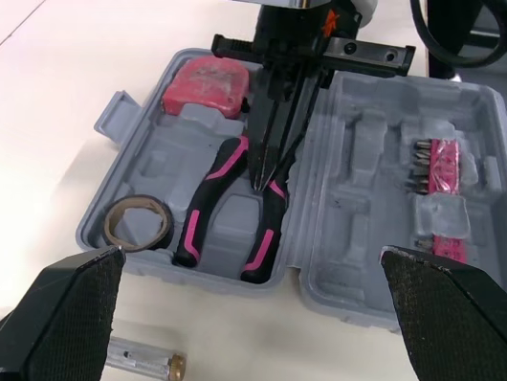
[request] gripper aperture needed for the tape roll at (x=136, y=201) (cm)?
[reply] Approx. 4.0 centimetres.
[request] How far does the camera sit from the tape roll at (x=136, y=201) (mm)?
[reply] Approx. 232 millimetres.
